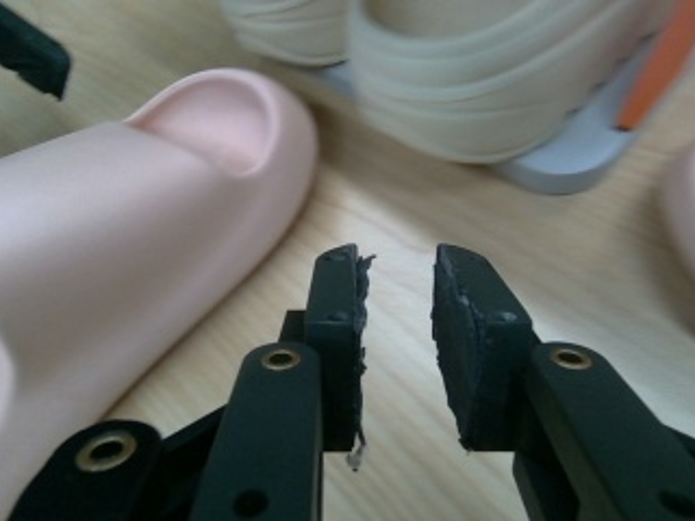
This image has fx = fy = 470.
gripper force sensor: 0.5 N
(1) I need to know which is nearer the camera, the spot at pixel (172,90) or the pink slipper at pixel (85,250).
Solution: The pink slipper at pixel (85,250)
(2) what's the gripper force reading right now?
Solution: 0.5 N
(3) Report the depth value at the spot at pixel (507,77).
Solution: ~14.4 cm
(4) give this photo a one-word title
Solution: footwear
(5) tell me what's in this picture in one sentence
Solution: a black two-fingered gripper is held open over a light wood-grain surface, with a pale pink slide on the left and cream-coloured shoes at the top.
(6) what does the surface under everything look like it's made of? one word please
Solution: wood
